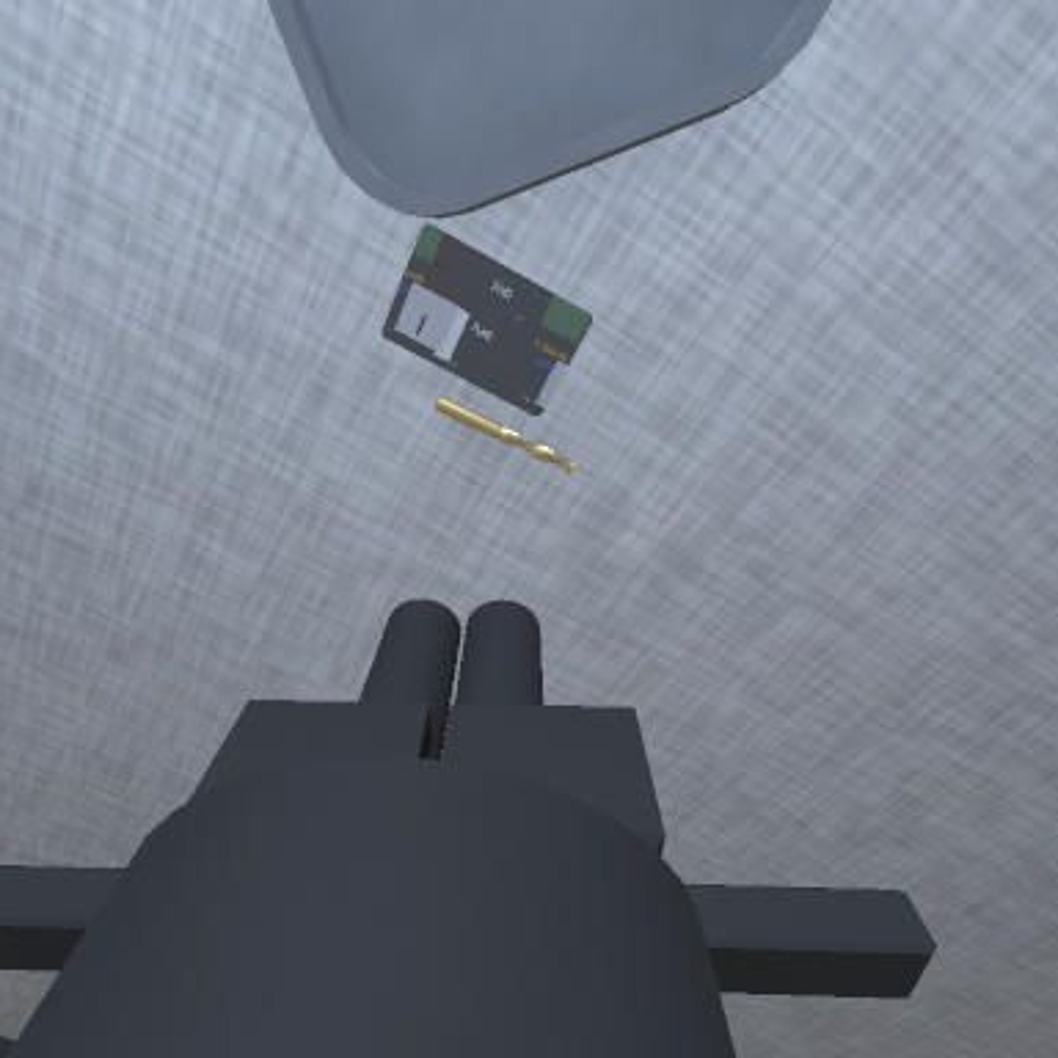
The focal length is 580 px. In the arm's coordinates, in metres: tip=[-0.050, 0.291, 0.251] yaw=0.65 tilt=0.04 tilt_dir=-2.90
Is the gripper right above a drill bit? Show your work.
Drill bit: pixel (500, 431)
Where the gripper would land: (514, 392)
Gap right in the picture ≈ -0.007 m
Gap up in the picture ≈ -0.017 m
Picture right, in the arm's axes = (cos(yaw), sin(yaw)) = (cos(0.65), sin(0.65)) = (0.796, 0.605)
Picture up, in the arm's axes = (-sin(yaw), cos(yaw)) = (-0.605, 0.796)
Move = gap right · picture right + gap up · picture up = -0.007 · (0.796, 0.605) + (-0.017) · (-0.605, 0.796) = (0.005, -0.018) m
Target = tip + move = (-0.050, 0.291) + (0.005, -0.018) = (-0.045, 0.273) m
Distance to move = √(0.005² + (-0.018)²) = 0.019 m
Lined up (within 0.02 m)? 0.019 < 0.02, so yes
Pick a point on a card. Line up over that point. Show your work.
Card: pixel (483, 320)
Where the gripper would land: (514, 392)
Gap right in the picture ≈ -0.015 m
Gap up in the picture ≈ 0.034 m
Picture right, in the arm's axes = (cos(yaw), sin(yaw)) = (cos(0.65), sin(0.65)) = (0.796, 0.605)
Picture up, in the arm's axes = (-sin(yaw), cos(yaw)) = (-0.605, 0.796)
Move = gap right · picture right + gap up · picture up = -0.015 · (0.796, 0.605) + 0.034 · (-0.605, 0.796) = (-0.033, 0.018) m
Target = tip + move = (-0.050, 0.291) + (-0.033, 0.018) = (-0.083, 0.309) m
Distance to move = √((-0.033)² + 0.018²) = 0.038 m
Lined up before the move (within 0.02 m)? 0.038 ≥ 0.02, so no
